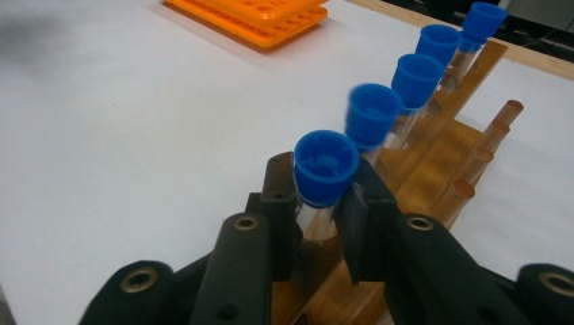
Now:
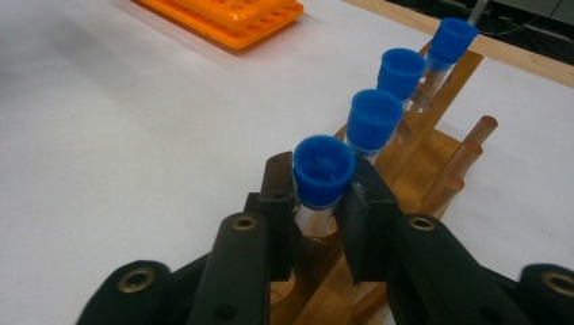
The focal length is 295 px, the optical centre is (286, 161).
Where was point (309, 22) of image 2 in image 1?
[332, 25]
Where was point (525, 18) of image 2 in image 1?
[542, 32]
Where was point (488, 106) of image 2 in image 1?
hidden
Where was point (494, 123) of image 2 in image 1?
[520, 107]
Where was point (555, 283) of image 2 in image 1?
on the gripper
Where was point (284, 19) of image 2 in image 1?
[310, 22]
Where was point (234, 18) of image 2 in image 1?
[264, 17]
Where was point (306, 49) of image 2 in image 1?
[330, 49]
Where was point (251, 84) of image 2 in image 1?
[278, 80]
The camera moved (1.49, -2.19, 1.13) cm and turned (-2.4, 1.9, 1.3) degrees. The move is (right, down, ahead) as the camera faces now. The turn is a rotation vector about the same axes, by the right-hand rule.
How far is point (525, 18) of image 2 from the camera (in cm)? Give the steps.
Match in image 1: (542, 32)
Lens distortion: small
Without the rotation = (542, 32) rotated by (2.4, -1.9, -1.3) degrees = (527, 15)
Parallax in y = 15 - 18 = -3 px, too small to triangulate
Depth by eye ≈ 167.5 cm
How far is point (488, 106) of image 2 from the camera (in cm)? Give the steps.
Match in image 1: hidden, so can't triangulate
Depth by eye ≈ 29.0 cm
